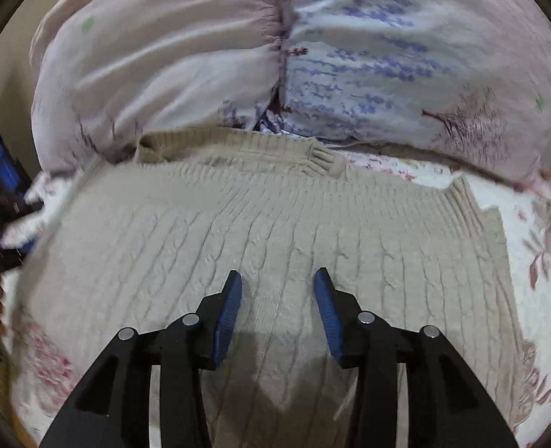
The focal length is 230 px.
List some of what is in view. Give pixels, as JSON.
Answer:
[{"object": "beige cable-knit sweater", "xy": [264, 231]}, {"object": "floral bedsheet", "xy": [534, 246]}]

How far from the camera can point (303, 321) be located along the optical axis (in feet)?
0.367

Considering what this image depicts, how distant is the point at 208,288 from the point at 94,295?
3.54 inches

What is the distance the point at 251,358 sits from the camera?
9.9 centimetres

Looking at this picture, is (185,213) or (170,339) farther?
(185,213)

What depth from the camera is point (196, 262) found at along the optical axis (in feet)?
0.451

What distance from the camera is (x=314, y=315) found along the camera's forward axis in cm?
11.4

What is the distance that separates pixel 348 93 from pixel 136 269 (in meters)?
0.233

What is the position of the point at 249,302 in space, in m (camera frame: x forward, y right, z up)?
(0.120, -0.015, -0.044)

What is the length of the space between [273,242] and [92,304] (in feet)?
0.453

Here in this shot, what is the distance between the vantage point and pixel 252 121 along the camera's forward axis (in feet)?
0.711

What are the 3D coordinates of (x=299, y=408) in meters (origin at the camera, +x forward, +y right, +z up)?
(0.081, 0.011, -0.088)

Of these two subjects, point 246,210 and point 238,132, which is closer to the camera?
point 246,210

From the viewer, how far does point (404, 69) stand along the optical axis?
0.477 feet

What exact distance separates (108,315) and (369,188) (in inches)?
8.78

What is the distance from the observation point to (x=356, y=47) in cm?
15.0

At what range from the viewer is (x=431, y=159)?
21.5 centimetres

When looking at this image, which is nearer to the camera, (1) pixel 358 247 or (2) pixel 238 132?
(1) pixel 358 247
